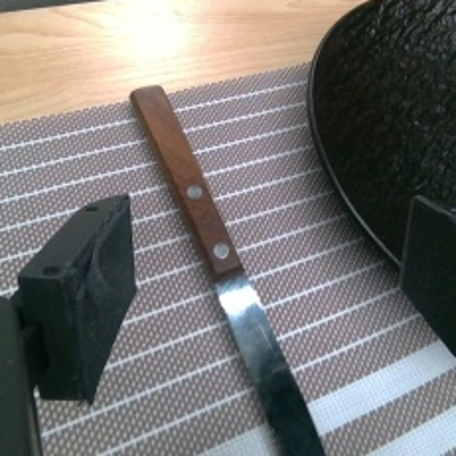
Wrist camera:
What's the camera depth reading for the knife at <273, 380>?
It's 149 mm away.
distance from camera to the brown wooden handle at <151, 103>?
Estimated at 193 mm.
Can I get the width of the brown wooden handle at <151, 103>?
Around 15 mm across.
